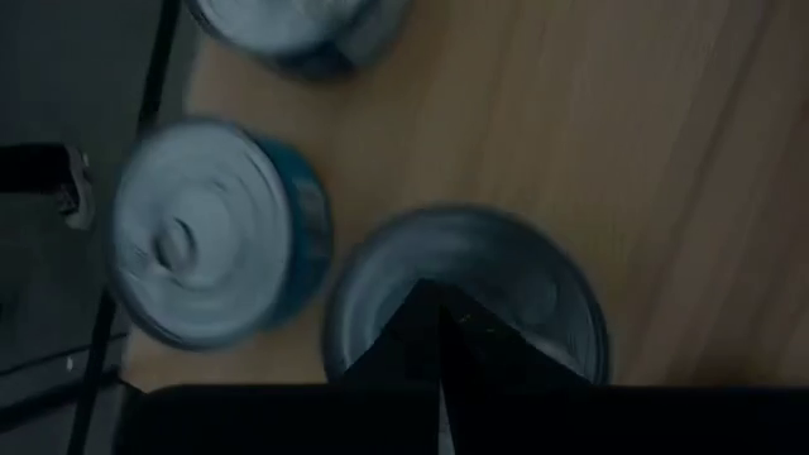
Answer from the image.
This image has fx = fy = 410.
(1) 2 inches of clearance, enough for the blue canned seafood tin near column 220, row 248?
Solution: No
